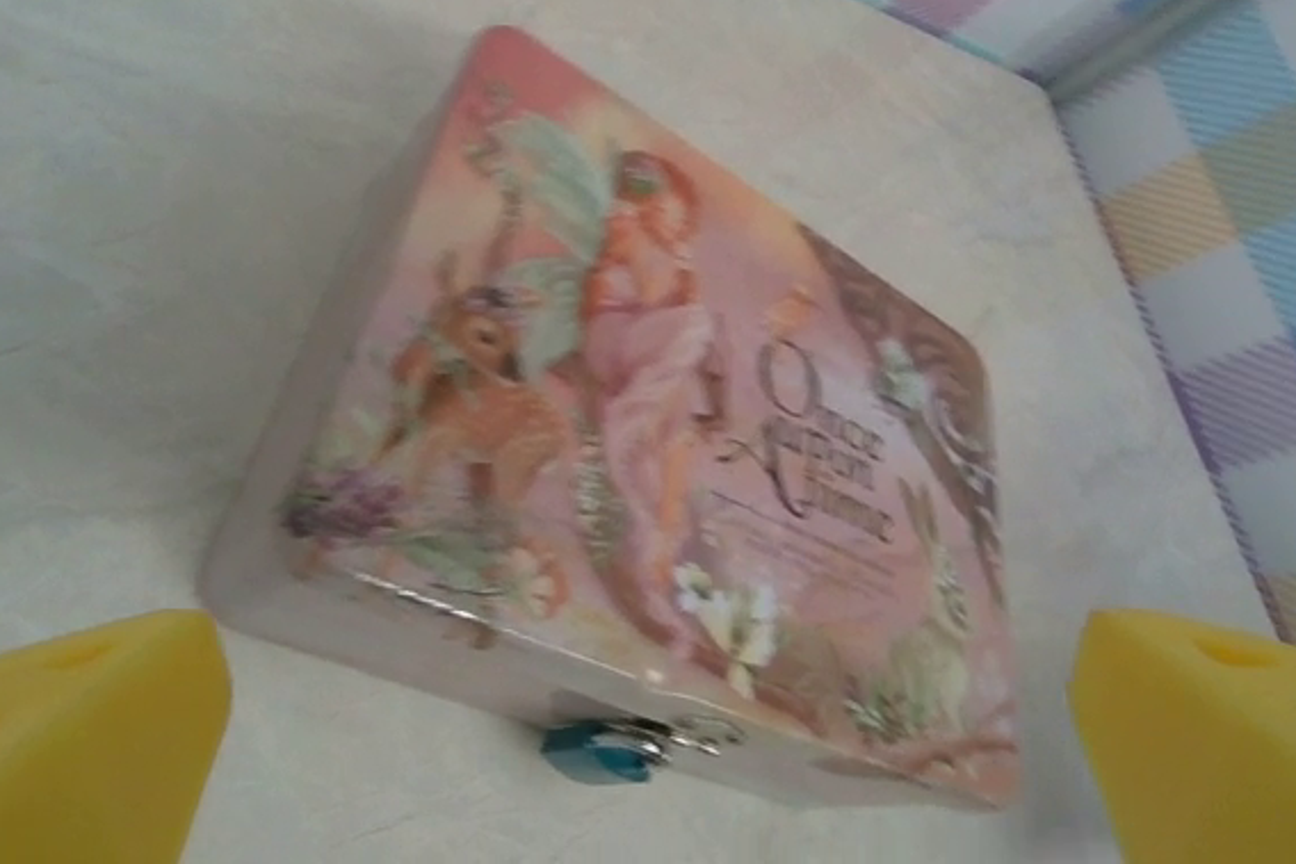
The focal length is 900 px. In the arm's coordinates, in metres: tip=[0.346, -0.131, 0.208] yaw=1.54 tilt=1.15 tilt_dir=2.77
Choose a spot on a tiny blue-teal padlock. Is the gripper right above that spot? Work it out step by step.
Tiny blue-teal padlock: at (610, 751)
Where the gripper would land: (184, 800)
Error right in the picture ≈ 0.101 m
Error up in the picture ≈ 0.015 m
Picture right, in the arm's axes = (cos(yaw), sin(yaw)) = (cos(1.54), sin(1.54)) = (0.031, 1.000)
Picture up, in the arm's axes = (-sin(yaw), cos(yaw)) = (-1.000, 0.031)
Move = error right · picture right + error up · picture up = 0.101 · (0.031, 1.000) + 0.015 · (-1.000, 0.031) = (-0.012, 0.101) m
Target = tip + move = (0.346, -0.131) + (-0.012, 0.101) = (0.334, -0.030) m
Length of the move = √((-0.012)² + 0.101²) = 0.102 m
Lined up (within 0.02 m)? 0.102 ≥ 0.02, so no
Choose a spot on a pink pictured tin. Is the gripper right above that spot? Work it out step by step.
Pink pictured tin: at (678, 432)
Where the gripper would land: (184, 800)
Error right in the picture ≈ 0.088 m
Error up in the picture ≈ 0.092 m
Picture right, in the arm's axes = (cos(yaw), sin(yaw)) = (cos(1.54), sin(1.54)) = (0.031, 1.000)
Picture up, in the arm's axes = (-sin(yaw), cos(yaw)) = (-1.000, 0.031)
Move = error right · picture right + error up · picture up = 0.088 · (0.031, 1.000) + 0.092 · (-1.000, 0.031) = (-0.089, 0.091) m
Target = tip + move = (0.346, -0.131) + (-0.089, 0.091) = (0.257, -0.040) m
Length of the move = √((-0.089)² + 0.091²) = 0.127 m
Lined up (within 0.02 m)? 0.127 ≥ 0.02, so no
